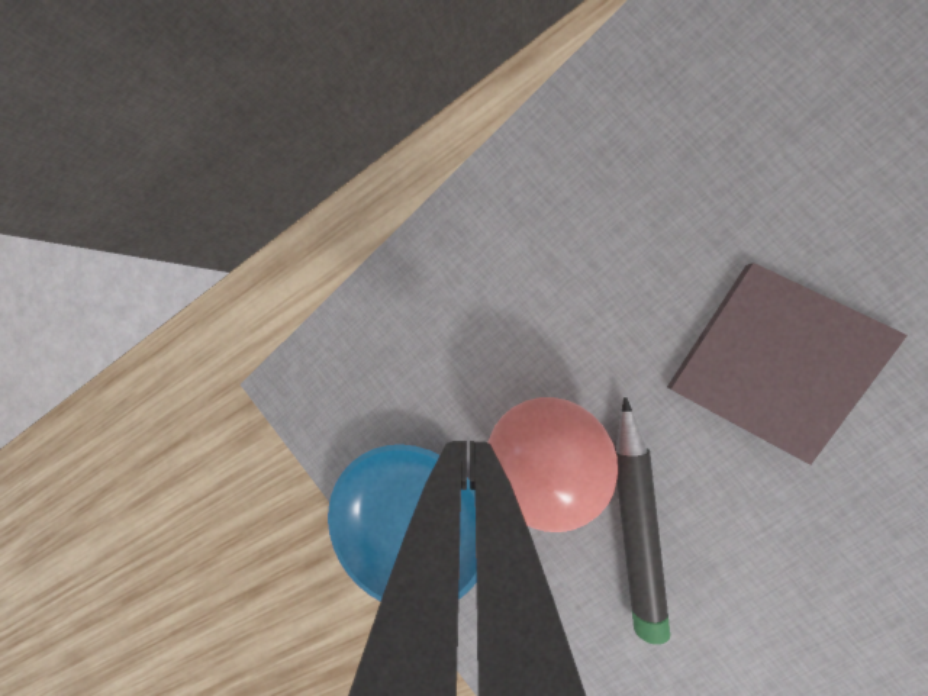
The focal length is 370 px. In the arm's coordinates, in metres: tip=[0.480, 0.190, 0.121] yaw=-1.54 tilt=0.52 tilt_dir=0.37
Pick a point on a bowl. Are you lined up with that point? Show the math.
Bowl: at (384, 515)
Spot straight below the gripper: (490, 408)
Offset right in the picture ≈ -0.060 m
Offset up in the picture ≈ -0.063 m
Picture right, in the arm's axes = (cos(yaw), sin(yaw)) = (cos(-1.54), sin(-1.54)) = (0.031, -1.000)
Picture up, in the arm's axes = (-sin(yaw), cos(yaw)) = (1.000, 0.031)
Move = offset right × picture right + offset up × picture up = -0.060 × (0.031, -1.000) + (-0.063) × (1.000, 0.031) = (-0.065, 0.058) m
New position = tip + move = (0.480, 0.190) + (-0.065, 0.058) = (0.415, 0.248) m
Distance to move = √((-0.065)² + 0.058²) = 0.087 m
Lined up (within 0.02 m)? 0.087 ≥ 0.02, so no
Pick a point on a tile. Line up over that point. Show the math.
Tile: at (785, 361)
Spot straight below the gripper: (490, 408)
Offset right in the picture ≈ 0.132 m
Offset up in the picture ≈ 0.028 m
Picture right, in the arm's axes = (cos(yaw), sin(yaw)) = (cos(-1.54), sin(-1.54)) = (0.031, -1.000)
Picture up, in the arm's axes = (-sin(yaw), cos(yaw)) = (1.000, 0.031)
Move = offset right × picture right + offset up × picture up = 0.132 × (0.031, -1.000) + 0.028 × (1.000, 0.031) = (0.032, -0.131) m
New position = tip + move = (0.480, 0.190) + (0.032, -0.131) = (0.512, 0.059) m
Distance to move = √(0.032² + (-0.131)²) = 0.135 m
Lined up to begin with (within 0.02 m)? 0.135 ≥ 0.02, so no
